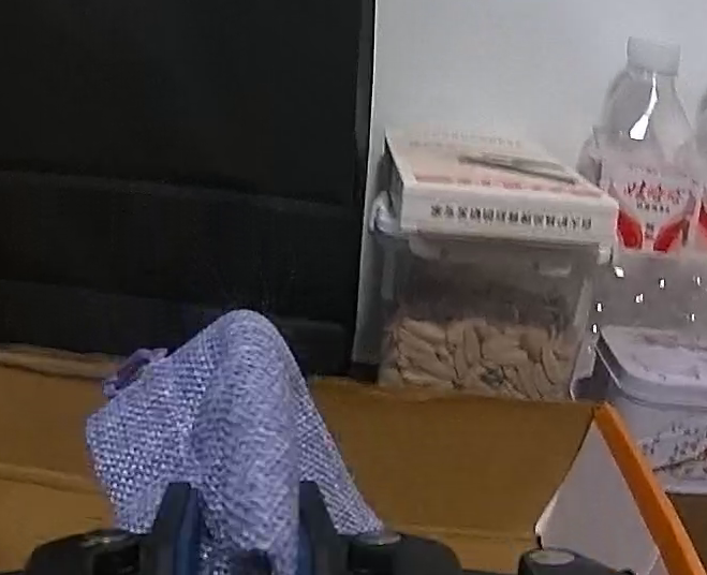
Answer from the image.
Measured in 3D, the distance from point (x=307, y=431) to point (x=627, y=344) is 316 millimetres.
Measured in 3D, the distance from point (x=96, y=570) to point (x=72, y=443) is 267 millimetres.
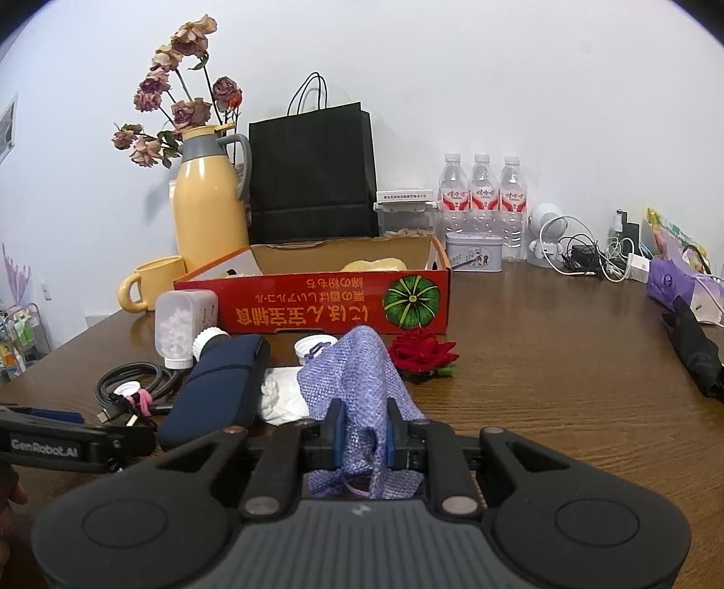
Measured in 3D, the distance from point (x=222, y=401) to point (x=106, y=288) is 1179 millimetres.
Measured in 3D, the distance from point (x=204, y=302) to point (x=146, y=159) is 474 millimetres.
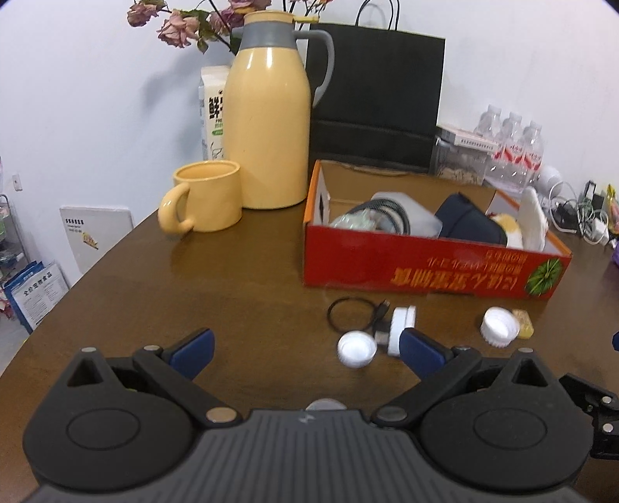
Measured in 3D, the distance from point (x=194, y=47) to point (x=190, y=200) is 488 millimetres.
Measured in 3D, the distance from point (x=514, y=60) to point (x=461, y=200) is 491 millimetres.
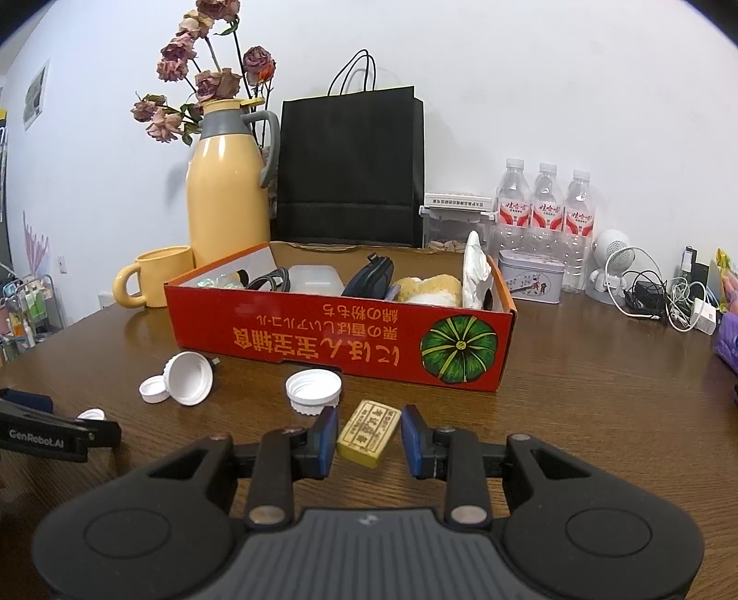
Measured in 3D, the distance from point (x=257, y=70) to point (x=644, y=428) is 691 millimetres.
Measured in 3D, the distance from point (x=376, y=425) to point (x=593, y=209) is 579 millimetres.
